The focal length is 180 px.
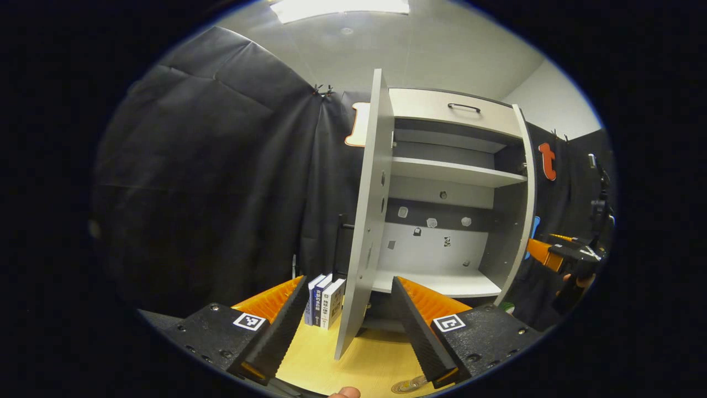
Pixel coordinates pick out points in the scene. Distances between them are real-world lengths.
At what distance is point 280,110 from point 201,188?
510 mm

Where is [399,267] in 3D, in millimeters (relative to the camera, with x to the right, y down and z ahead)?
(190, 314, 667)

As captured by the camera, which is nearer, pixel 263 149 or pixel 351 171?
pixel 263 149

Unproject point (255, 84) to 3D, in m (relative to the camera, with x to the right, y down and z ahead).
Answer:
(-0.376, -0.507, 0.456)

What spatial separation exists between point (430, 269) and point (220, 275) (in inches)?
31.35

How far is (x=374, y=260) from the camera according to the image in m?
0.393

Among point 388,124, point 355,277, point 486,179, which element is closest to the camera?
point 355,277

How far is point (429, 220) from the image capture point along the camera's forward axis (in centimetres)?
66.3

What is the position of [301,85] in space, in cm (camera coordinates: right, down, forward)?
(-28.1, -71.1, 73.1)

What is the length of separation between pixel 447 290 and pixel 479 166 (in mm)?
576

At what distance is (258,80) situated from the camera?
1.510 ft

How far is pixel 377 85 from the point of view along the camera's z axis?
249 millimetres

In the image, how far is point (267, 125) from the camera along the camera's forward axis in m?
0.582

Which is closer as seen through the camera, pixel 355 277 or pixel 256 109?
pixel 355 277

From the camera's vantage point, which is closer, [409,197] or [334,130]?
[409,197]

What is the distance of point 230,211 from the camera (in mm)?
461

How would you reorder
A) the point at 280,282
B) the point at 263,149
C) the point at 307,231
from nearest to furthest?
the point at 263,149 < the point at 280,282 < the point at 307,231

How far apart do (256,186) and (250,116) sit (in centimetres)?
29.7

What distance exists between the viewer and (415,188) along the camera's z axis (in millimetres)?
680

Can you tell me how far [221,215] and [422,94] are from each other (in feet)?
2.561

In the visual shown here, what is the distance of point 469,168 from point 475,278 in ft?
1.535

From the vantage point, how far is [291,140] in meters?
0.738

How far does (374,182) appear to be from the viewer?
0.868 ft
